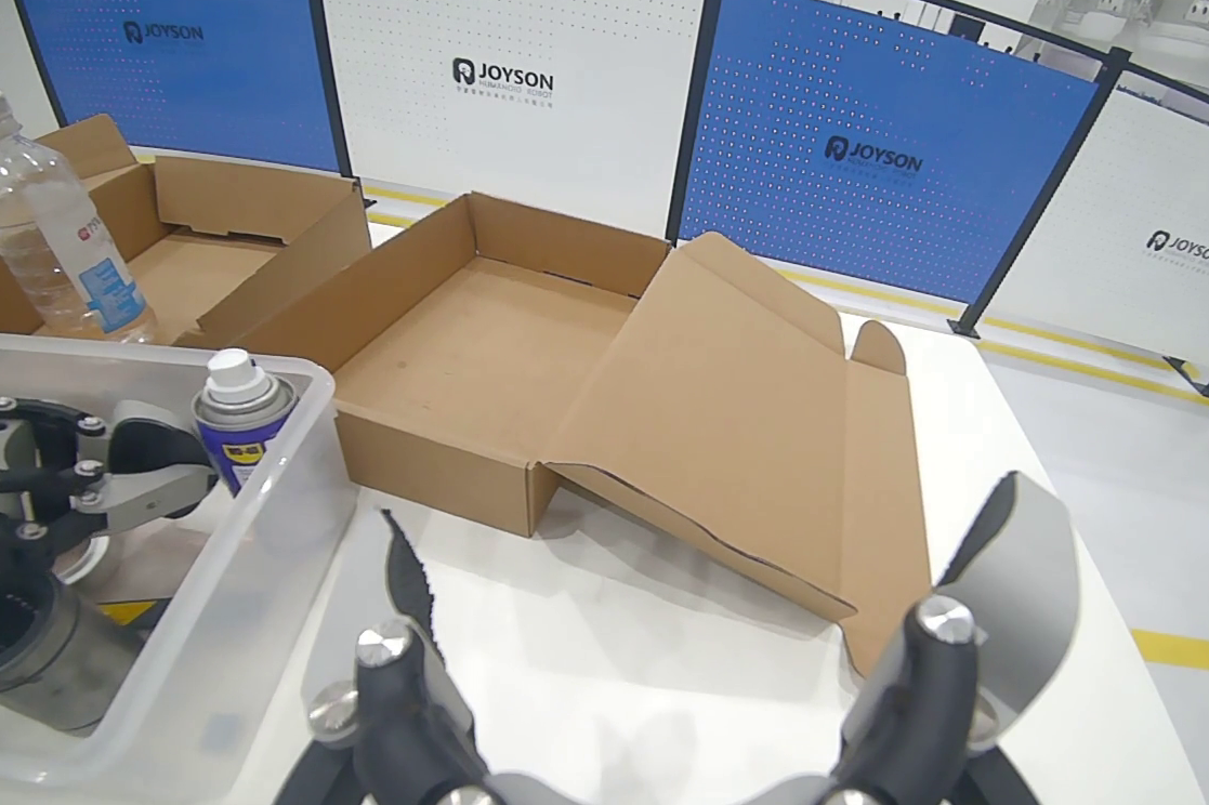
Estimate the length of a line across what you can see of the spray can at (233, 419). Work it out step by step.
Real size ≈ 3.6 cm
Edge pixels: (197, 396), (269, 441)
Apparent size = √((269 − 197)² + (441 − 396)²) = 85 px
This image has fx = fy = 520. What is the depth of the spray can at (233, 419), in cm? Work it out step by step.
Depth = focal length × real size / apparent size = 520 × 3.6 / 85 = 22.0 cm
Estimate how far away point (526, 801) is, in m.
0.061
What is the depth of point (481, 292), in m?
0.495
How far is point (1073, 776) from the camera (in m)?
0.277
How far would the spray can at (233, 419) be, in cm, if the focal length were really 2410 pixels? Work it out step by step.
Depth = focal length × real size / apparent size = 2410 × 3.6 / 85 = 102.1 cm
